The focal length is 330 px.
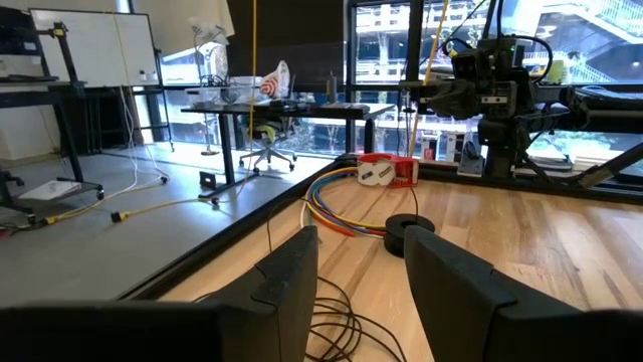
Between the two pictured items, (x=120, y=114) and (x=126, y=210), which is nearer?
(x=126, y=210)

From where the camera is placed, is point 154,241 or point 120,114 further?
point 120,114

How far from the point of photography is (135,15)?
3.802m

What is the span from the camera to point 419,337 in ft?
1.021

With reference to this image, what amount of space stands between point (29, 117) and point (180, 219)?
271.1cm

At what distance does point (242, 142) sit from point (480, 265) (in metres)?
3.693

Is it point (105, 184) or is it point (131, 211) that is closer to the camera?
point (131, 211)

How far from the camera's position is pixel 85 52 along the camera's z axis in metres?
3.484

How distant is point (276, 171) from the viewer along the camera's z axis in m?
3.541

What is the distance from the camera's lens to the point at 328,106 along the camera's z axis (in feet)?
7.126

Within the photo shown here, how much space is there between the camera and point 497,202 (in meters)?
0.616

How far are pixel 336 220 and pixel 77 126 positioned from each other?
4614 millimetres

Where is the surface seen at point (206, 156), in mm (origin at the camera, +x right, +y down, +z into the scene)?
(-1484, -352, 4080)

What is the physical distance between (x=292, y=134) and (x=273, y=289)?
3732 mm

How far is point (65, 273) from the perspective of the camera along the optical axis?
71.00 inches

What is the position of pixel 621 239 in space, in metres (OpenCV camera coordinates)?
(0.435, 0.081, 0.471)

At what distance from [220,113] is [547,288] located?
2496 millimetres

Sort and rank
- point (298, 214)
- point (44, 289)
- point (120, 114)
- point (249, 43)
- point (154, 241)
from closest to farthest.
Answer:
1. point (298, 214)
2. point (44, 289)
3. point (154, 241)
4. point (249, 43)
5. point (120, 114)

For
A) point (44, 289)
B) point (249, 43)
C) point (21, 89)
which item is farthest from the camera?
point (249, 43)

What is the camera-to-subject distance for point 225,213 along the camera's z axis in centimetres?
255.9

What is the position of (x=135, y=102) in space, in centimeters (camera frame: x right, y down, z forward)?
(-252.1, -109.4, 429.4)

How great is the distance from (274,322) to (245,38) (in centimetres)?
400.0

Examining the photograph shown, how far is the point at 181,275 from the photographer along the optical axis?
0.399m
